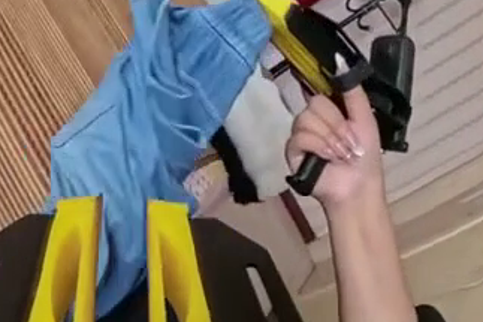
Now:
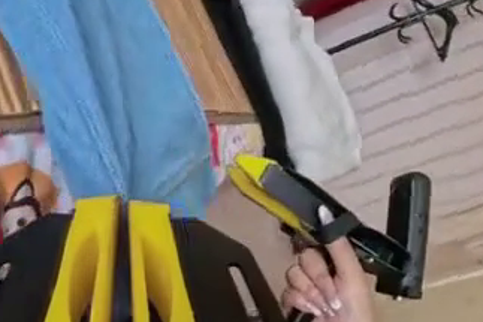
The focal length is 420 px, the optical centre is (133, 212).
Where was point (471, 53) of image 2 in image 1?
[427, 26]
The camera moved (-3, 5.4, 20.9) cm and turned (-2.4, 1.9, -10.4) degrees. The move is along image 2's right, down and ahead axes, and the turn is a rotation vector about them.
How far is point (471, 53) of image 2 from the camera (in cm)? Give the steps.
In image 1: (427, 26)
Lens distortion: too large to triangulate
Depth by eye ~ 195.1 cm
